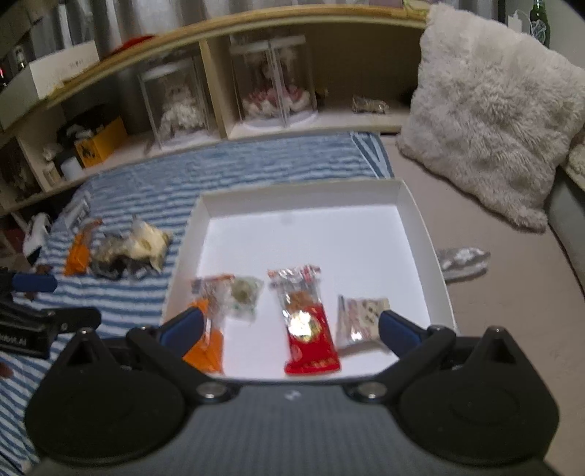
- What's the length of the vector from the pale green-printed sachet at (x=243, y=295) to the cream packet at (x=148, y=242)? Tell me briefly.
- ~17.7 centimetres
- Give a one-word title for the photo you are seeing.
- Packets
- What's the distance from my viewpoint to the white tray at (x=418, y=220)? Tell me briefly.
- 33.7 centimetres, roughly.
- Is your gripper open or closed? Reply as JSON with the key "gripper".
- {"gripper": "open"}
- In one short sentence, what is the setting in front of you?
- A white tray and some small packets are on a surface partly covered by a blue striped cloth, with wooden shelving behind.
